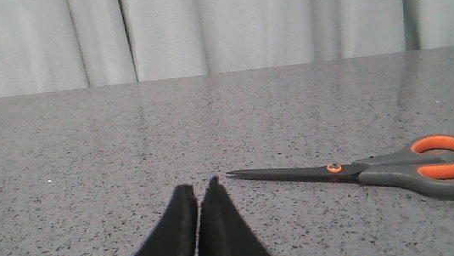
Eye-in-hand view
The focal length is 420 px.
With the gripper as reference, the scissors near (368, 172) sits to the right.
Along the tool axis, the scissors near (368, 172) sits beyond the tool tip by 6.4 inches.
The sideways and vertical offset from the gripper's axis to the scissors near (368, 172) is 4.9 inches right and 3.3 inches down.
